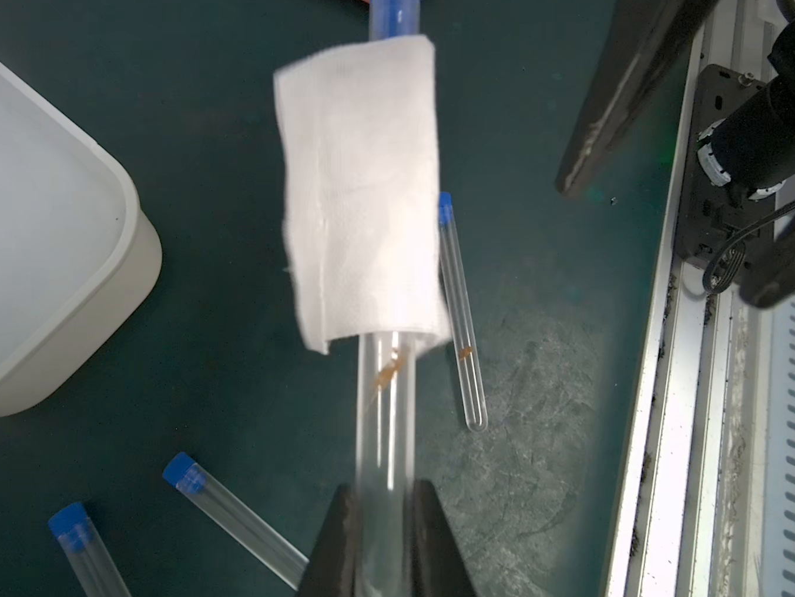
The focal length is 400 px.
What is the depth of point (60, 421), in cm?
23.9
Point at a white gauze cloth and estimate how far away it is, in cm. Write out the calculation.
Position in the image: (354, 97)
Edge pixels: (353, 45), (369, 332)
Size in pixels = √((369 - 353)² + (332 - 45)²) = 287 px
Actual size ≈ 6.5 cm
Depth = focal length · actual size / size in pixels = 400 · 6.5 / 287 = 9.1 cm
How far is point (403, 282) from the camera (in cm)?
9.0
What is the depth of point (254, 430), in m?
0.246
